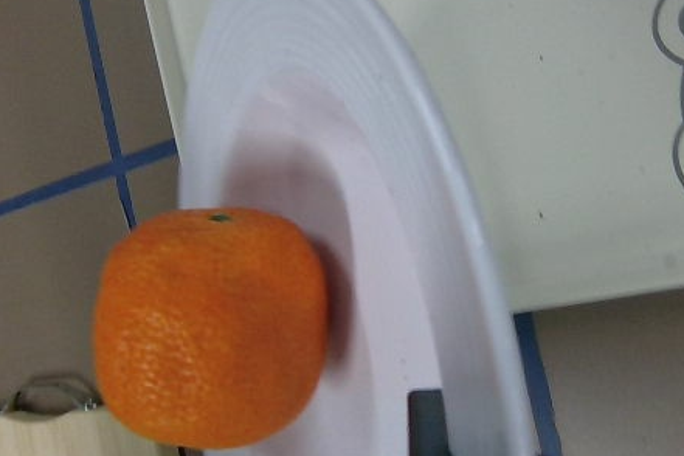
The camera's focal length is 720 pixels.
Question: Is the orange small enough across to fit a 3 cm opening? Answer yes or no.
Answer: No.

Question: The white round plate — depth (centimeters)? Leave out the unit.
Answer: 19.7

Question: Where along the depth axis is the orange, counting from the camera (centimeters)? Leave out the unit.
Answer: 19.2

